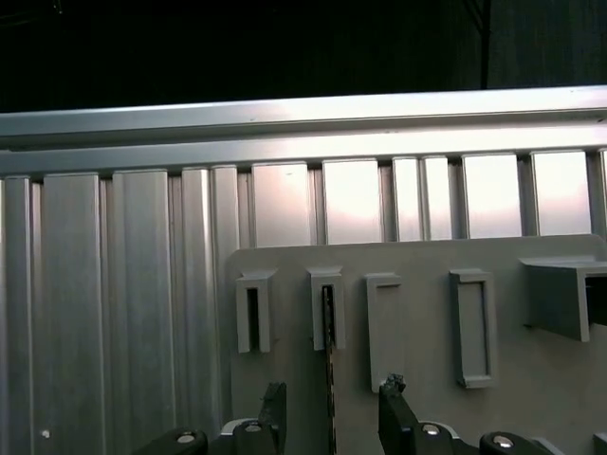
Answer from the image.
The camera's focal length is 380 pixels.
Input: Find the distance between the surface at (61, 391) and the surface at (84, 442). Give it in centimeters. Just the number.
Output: 3
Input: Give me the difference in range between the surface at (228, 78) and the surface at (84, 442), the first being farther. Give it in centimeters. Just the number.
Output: 78
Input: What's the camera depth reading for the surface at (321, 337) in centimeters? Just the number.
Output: 18
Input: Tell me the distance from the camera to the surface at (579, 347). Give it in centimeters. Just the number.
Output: 20
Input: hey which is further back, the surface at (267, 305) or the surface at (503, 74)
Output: surface at (503, 74)
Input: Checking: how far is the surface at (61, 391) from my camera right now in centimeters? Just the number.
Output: 20
